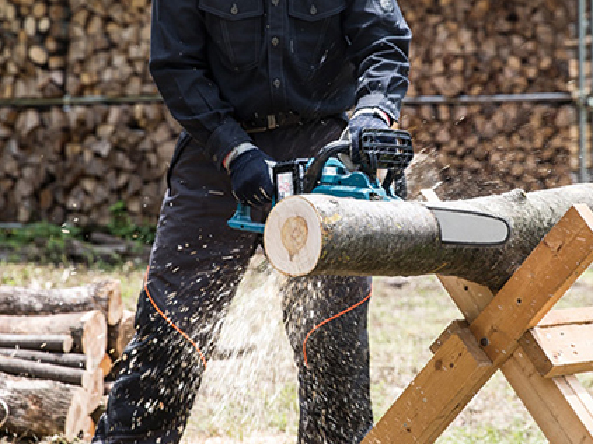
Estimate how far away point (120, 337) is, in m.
6.977
